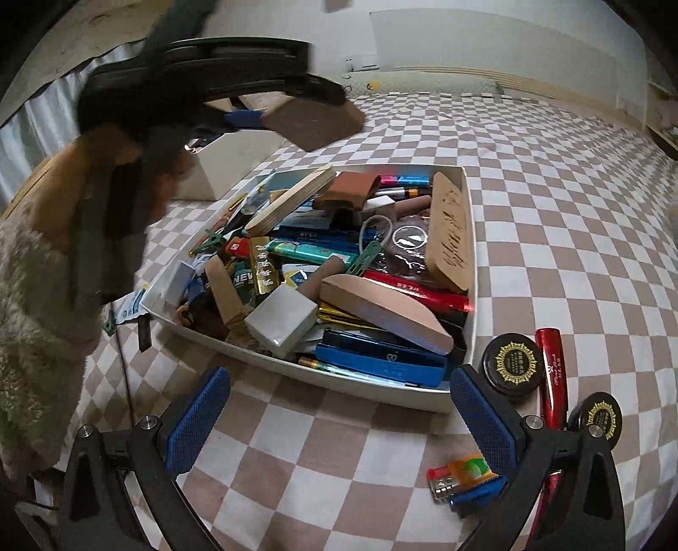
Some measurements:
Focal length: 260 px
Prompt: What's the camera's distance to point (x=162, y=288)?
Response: 251 millimetres

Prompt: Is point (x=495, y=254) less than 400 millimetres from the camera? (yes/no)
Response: yes

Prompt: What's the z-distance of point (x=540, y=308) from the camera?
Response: 176 millimetres

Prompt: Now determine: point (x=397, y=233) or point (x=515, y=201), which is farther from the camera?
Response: point (x=515, y=201)

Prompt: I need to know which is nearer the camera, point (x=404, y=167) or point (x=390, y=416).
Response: point (x=390, y=416)

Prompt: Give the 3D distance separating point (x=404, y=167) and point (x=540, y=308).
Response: 224 millimetres

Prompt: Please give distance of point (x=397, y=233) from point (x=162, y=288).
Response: 261 millimetres

